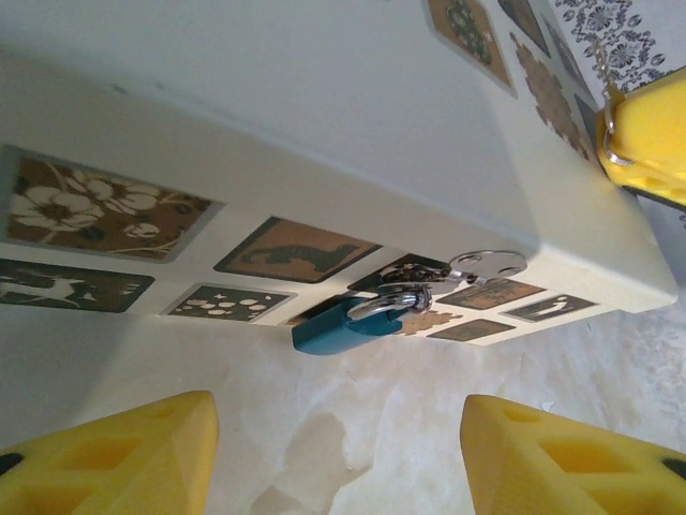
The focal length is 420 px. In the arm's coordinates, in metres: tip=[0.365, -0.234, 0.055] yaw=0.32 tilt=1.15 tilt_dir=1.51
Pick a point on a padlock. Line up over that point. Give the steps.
Padlock: at (341, 330)
Spot straight below the gripper: (248, 438)
Offset right in the picture: about 0.010 m
Offset up in the picture: about 0.026 m
Picture right, in the arm's axes = (cos(yaw), sin(yaw)) = (cos(0.32), sin(0.32)) = (0.949, 0.315)
Picture up, in the arm's axes = (-sin(yaw), cos(yaw)) = (-0.315, 0.949)
Move = offset right * picture right + offset up * picture up = 0.010 * (0.949, 0.315) + 0.026 * (-0.315, 0.949) = (0.001, 0.028) m
Goal = tip + move = (0.365, -0.234) + (0.001, 0.028) = (0.366, -0.206) m
Length of the move = sqrt(0.001^2 + 0.028^2) = 0.028 m
Lined up before moving (within 0.02 m)? 0.028 >= 0.02, so no
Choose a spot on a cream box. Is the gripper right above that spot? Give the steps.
Cream box: at (322, 97)
Spot straight below the gripper: (248, 438)
Offset right in the picture: about -0.040 m (measured parallel to the ground, though from here the point appears right of the landing spot)
Offset up in the picture: about 0.032 m
Picture right, in the arm's axes = (cos(yaw), sin(yaw)) = (cos(0.32), sin(0.32)) = (0.949, 0.315)
Picture up, in the arm's axes = (-sin(yaw), cos(yaw)) = (-0.315, 0.949)
Move = offset right * picture right + offset up * picture up = -0.040 * (0.949, 0.315) + 0.032 * (-0.315, 0.949) = (-0.048, 0.018) m
Goal = tip + move = (0.365, -0.234) + (-0.048, 0.018) = (0.317, -0.216) m
Length of the move = sqrt((-0.048)^2 + 0.018^2) = 0.051 m
Lined up (within 0.02 m)? 0.051 >= 0.02, so no
